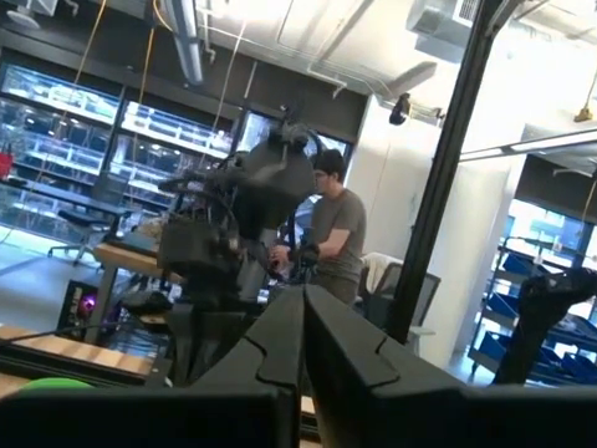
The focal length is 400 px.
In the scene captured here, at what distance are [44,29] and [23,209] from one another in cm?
191.3

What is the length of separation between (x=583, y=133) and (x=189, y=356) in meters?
3.379

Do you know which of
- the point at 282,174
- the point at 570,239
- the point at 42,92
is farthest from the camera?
the point at 570,239

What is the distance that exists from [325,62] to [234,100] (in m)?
1.043

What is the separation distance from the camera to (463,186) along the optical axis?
387.3 cm

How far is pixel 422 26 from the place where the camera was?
2831 millimetres

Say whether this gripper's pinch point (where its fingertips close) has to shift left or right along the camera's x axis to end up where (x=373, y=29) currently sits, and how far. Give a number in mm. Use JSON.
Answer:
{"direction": "right", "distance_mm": 640}

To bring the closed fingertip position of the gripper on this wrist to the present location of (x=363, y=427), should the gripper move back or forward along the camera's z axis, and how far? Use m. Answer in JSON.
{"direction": "back", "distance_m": 0.049}

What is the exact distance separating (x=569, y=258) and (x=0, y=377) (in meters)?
5.207

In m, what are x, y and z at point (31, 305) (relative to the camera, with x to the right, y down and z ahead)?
(-1.986, 0.607, 2.838)

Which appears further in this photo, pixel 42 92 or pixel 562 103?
pixel 42 92

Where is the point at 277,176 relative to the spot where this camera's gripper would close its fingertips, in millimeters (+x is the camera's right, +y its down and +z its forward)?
(-20, -60, 224)

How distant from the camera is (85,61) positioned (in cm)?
411.9

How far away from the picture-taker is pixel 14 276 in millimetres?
3268

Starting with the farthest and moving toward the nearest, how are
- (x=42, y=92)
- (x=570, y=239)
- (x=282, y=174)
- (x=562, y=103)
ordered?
(x=570, y=239)
(x=42, y=92)
(x=562, y=103)
(x=282, y=174)

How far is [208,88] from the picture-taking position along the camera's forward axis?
14.251 ft

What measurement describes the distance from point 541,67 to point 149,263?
322.2 cm

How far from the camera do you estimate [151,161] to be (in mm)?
4272

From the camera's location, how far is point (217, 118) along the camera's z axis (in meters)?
4.372

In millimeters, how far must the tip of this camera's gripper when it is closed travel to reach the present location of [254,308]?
226

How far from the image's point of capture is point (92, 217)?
415.3cm

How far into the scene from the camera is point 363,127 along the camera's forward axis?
15.042 feet

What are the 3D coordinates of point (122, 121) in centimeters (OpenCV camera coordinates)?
(-189.7, -110.4, 420.9)

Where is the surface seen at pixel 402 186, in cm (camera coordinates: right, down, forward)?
(116.1, -42.7, 465.3)

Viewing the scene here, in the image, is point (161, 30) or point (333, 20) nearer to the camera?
point (333, 20)

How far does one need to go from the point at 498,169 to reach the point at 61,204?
4363mm

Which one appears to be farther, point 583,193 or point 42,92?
point 583,193
